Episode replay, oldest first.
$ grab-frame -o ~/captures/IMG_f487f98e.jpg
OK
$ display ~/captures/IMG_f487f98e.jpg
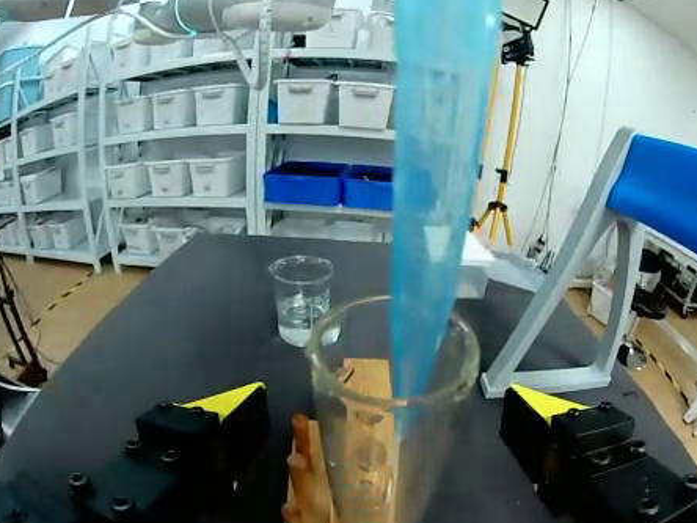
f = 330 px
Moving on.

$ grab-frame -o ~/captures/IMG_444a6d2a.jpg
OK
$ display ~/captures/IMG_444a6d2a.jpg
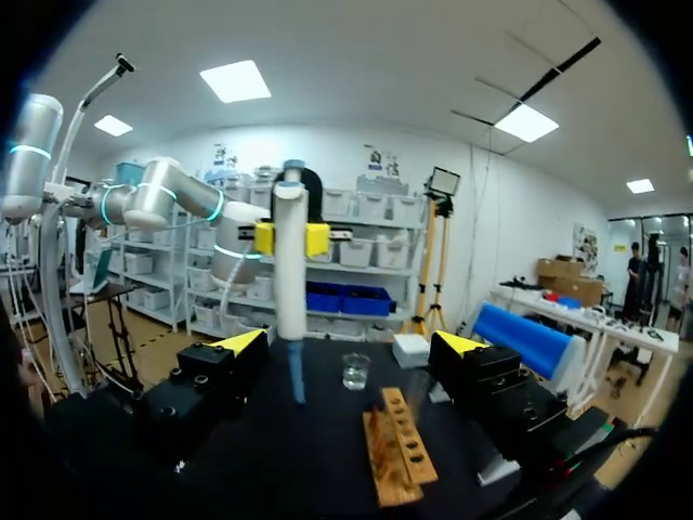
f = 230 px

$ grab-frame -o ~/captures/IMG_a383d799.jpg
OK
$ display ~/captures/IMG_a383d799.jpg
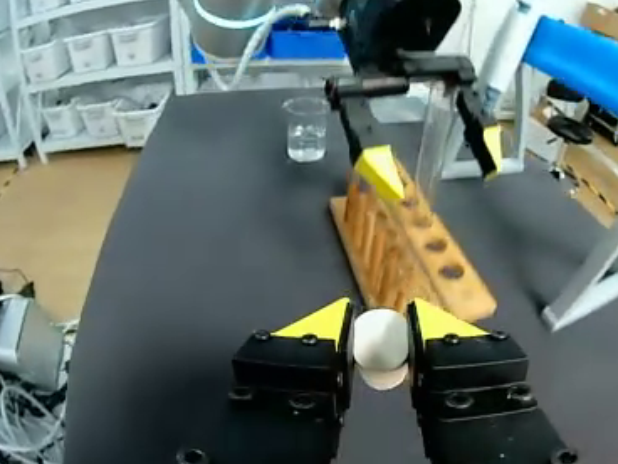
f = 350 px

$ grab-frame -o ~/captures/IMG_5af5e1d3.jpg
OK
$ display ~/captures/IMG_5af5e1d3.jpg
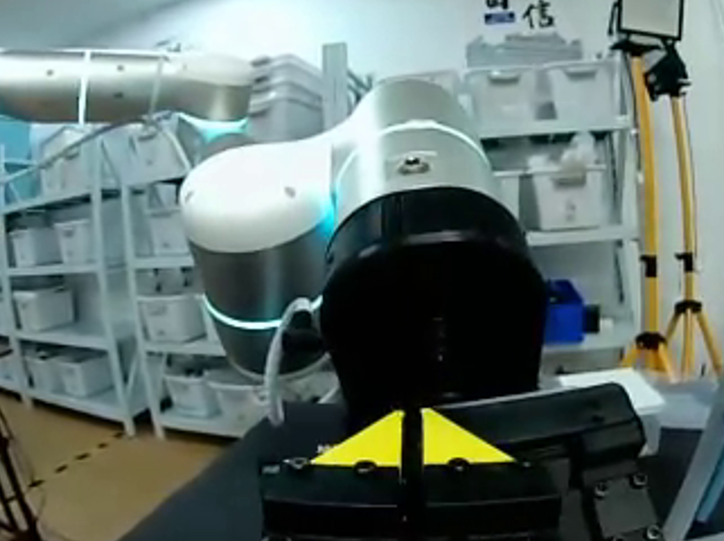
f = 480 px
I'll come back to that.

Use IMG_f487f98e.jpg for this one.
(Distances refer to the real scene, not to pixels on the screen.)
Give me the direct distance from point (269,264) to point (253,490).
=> 0.389 meters
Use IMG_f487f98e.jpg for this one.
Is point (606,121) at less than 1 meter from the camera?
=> Nope
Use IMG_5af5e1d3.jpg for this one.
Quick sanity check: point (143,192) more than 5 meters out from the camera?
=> Nope
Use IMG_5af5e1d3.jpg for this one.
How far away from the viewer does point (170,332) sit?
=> 2.211 meters
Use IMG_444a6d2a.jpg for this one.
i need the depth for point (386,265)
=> 1.939 meters
